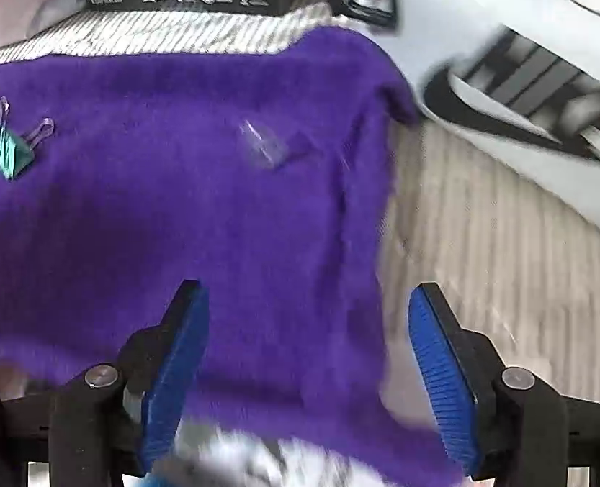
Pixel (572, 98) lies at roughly 17.5 centimeters from the camera.
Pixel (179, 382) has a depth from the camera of 8.8 centimeters.
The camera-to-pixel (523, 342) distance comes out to 20.4 centimeters.
